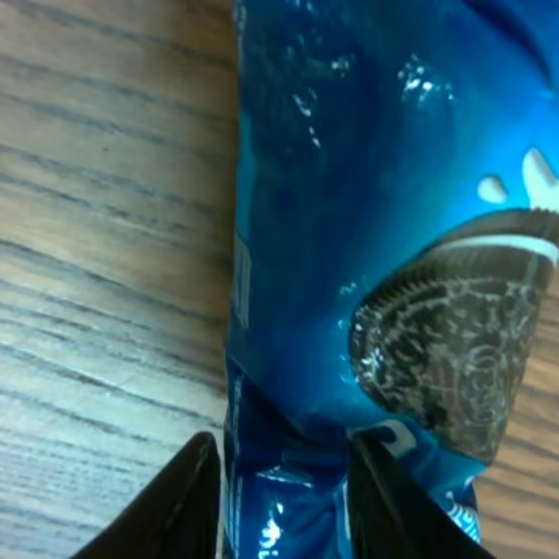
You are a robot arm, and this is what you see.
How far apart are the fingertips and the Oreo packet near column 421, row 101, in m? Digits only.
0.067

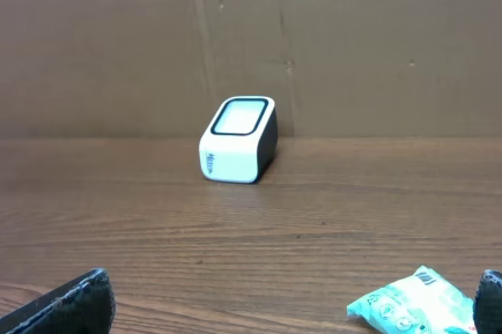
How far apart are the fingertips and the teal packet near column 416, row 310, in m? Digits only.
0.203

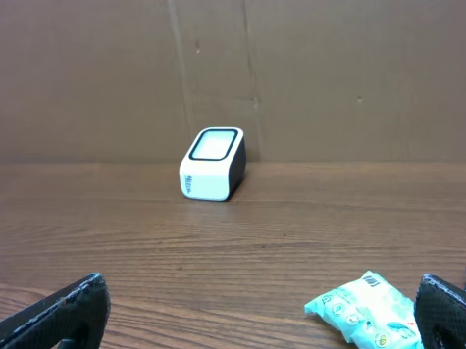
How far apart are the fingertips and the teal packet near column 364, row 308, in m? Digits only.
0.204

